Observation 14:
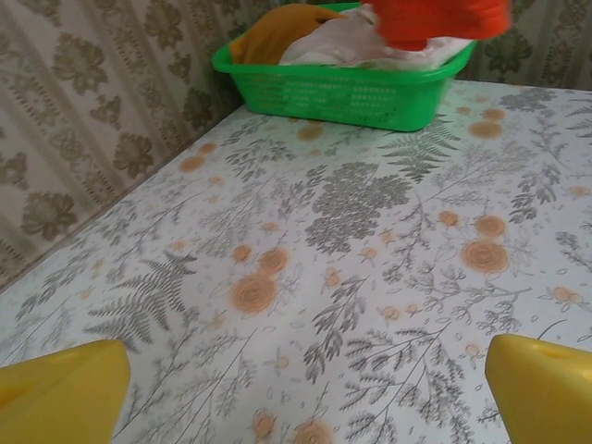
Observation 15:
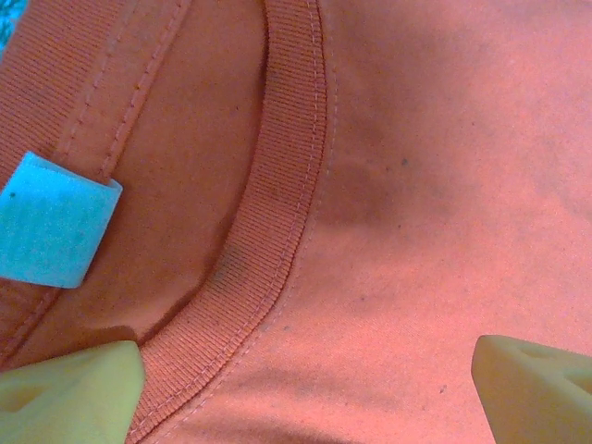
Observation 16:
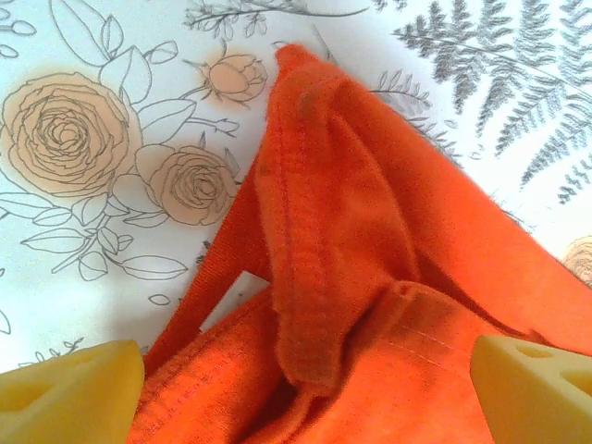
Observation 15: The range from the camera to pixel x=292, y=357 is 109 millimetres.
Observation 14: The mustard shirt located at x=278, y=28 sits 514 millimetres from the camera.
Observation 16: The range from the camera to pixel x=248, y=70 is 124 millimetres.
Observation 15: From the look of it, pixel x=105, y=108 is 85 millimetres from the camera.
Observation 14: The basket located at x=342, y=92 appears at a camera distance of 473 millimetres.
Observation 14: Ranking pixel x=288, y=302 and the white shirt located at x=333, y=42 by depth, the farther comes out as the white shirt located at x=333, y=42.
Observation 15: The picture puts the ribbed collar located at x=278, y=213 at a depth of 104 millimetres.
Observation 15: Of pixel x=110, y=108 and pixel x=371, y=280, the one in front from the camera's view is pixel x=110, y=108.
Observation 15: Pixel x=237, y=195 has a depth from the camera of 102 millimetres.
